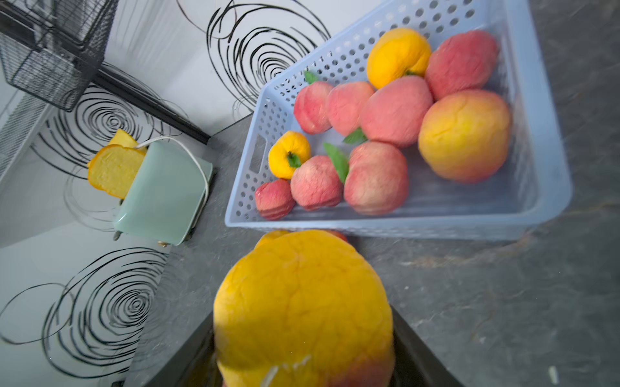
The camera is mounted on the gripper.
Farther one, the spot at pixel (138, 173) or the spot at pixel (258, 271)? the spot at pixel (138, 173)
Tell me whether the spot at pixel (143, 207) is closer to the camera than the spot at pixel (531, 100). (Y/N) N
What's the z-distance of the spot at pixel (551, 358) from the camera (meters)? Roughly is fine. 0.15 metres
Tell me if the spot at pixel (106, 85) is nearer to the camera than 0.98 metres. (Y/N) Y
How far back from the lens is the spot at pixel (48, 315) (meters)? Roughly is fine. 0.52 metres
